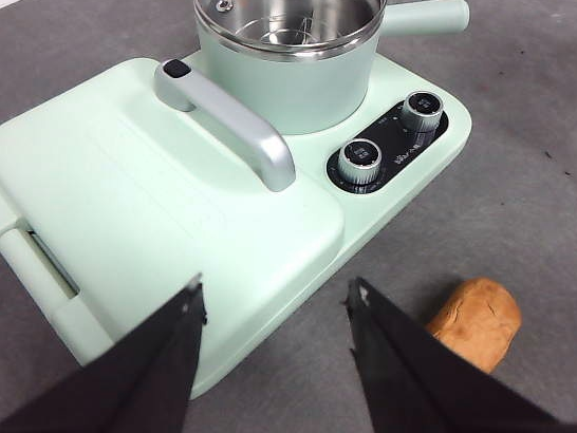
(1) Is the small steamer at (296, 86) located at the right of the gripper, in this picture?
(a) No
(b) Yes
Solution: (b)
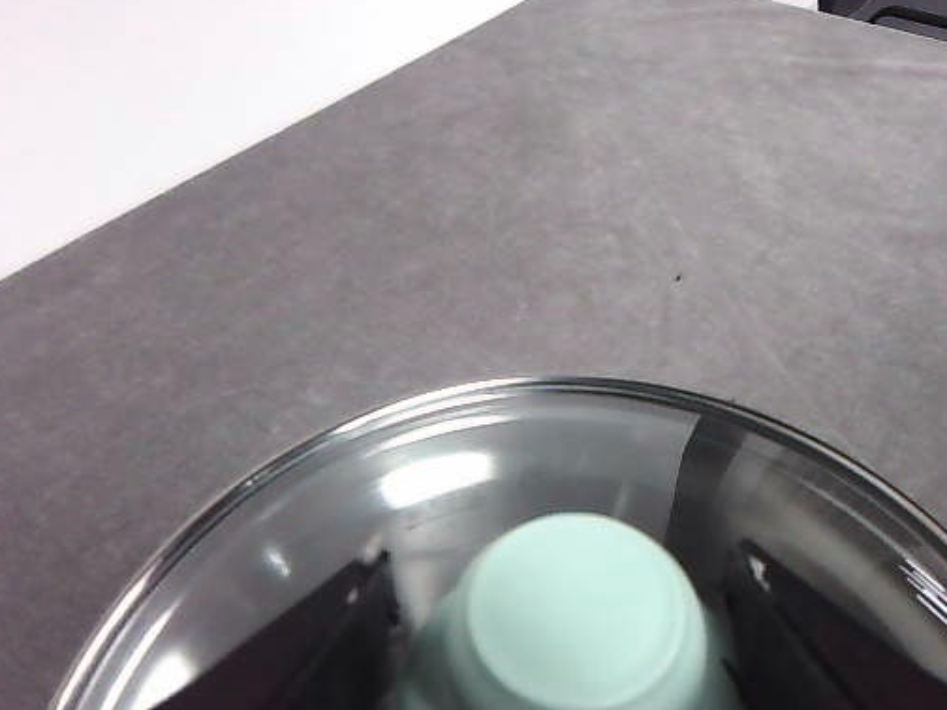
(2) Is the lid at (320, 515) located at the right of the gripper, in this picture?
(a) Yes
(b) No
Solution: (b)
